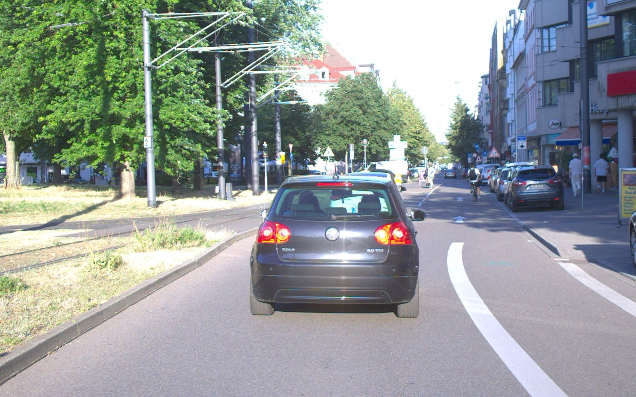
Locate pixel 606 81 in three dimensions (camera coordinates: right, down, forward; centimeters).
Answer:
(1421, -552, 5562)

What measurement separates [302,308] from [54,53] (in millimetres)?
35687

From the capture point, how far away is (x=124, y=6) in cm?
4178

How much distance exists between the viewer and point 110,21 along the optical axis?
42141 mm

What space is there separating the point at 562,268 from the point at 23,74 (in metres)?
31.3

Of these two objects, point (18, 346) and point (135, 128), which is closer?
point (18, 346)

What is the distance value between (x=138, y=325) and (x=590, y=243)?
483 inches

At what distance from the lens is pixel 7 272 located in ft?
54.7

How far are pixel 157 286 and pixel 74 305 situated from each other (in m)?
1.72

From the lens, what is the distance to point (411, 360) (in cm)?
910

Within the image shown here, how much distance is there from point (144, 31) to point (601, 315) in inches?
1358

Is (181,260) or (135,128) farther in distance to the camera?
(135,128)

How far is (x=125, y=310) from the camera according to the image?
11841 mm

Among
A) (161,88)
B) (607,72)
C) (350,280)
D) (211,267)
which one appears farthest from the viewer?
(607,72)

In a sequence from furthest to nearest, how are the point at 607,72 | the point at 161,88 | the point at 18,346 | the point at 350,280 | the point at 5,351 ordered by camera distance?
the point at 607,72
the point at 161,88
the point at 350,280
the point at 18,346
the point at 5,351

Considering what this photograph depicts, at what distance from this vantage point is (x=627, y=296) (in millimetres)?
13485

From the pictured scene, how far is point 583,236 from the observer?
2349cm

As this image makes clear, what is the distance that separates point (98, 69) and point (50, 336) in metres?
34.1

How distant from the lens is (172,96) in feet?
145

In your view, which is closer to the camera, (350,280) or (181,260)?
(350,280)

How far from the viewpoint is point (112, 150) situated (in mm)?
44107

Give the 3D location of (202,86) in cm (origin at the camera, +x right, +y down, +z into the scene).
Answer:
(-452, -428, 4527)

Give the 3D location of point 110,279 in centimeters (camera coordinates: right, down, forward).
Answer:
(-267, 109, 1472)
